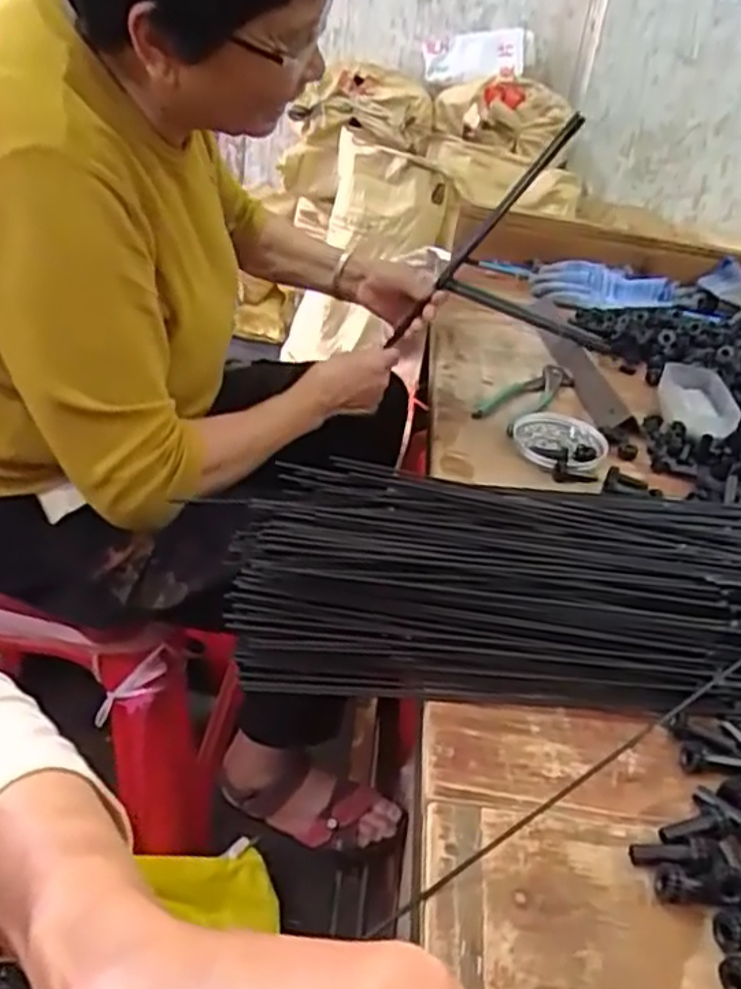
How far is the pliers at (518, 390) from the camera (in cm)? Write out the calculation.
Edge pixels: (472, 419), (564, 370)
Physical size across the view ≈ 11.0 cm
Size in pixels = √((564 - 472)² + (419 - 370)²) = 104 px
Focal length ≈ 830 px
Distance = focal length × physical size / size in pixels = 830 × 11.0 / 104 = 87.8 cm
